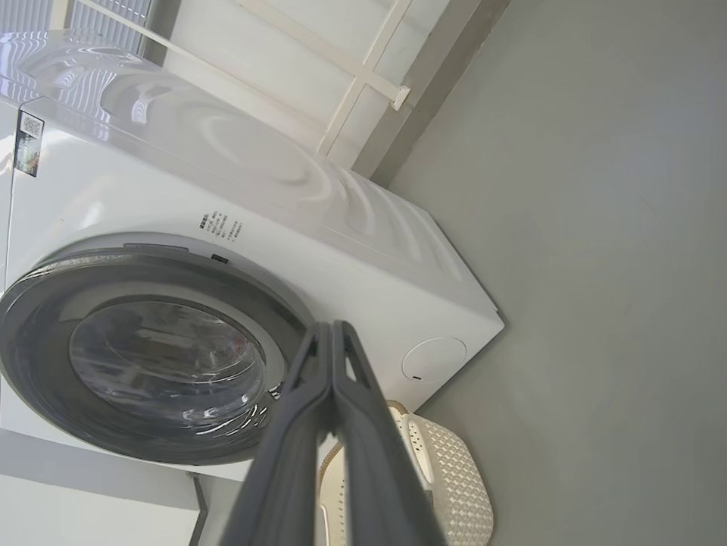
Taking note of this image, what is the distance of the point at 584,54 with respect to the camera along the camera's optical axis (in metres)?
0.663

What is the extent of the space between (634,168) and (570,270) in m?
0.152

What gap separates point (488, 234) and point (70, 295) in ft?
2.138

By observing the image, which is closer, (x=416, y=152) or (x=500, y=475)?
(x=500, y=475)

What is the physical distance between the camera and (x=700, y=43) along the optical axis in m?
0.495

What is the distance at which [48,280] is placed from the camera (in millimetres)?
351

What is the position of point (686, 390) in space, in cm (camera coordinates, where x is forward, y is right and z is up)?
(39.1, 31.4, -11.5)

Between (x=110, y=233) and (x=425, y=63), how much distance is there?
98.9cm

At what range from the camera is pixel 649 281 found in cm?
45.7

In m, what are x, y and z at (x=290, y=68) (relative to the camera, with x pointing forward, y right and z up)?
(1.023, -0.206, 0.576)

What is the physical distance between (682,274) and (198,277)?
51.7 centimetres

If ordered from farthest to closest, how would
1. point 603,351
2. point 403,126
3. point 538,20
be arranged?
point 403,126 > point 538,20 > point 603,351

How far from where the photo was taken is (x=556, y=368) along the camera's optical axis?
20.25 inches

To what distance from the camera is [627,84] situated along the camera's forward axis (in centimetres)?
57.0

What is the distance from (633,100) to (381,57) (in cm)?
71.6

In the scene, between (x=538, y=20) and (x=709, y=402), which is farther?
(x=538, y=20)

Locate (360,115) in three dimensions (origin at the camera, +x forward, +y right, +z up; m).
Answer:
(1.144, -0.013, 0.482)

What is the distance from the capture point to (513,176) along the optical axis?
0.711m

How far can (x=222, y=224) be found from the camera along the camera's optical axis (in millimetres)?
401

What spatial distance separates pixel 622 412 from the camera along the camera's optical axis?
43.3 cm

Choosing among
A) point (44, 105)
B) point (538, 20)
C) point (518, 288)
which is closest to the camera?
point (44, 105)

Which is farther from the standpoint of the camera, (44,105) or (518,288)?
(518,288)

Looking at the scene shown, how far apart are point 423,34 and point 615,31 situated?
23.47 inches
